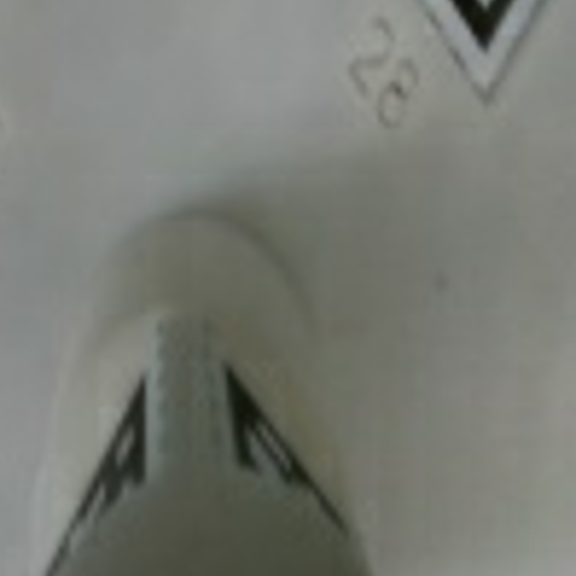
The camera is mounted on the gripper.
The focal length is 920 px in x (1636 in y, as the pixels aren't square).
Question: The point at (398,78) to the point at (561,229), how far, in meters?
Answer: 0.027

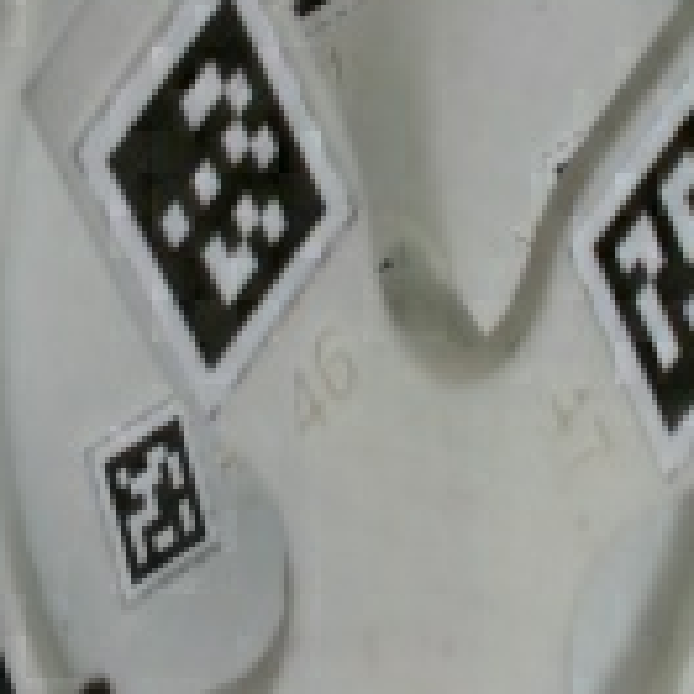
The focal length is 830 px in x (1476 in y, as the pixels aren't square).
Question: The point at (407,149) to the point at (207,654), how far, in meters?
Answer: 0.092

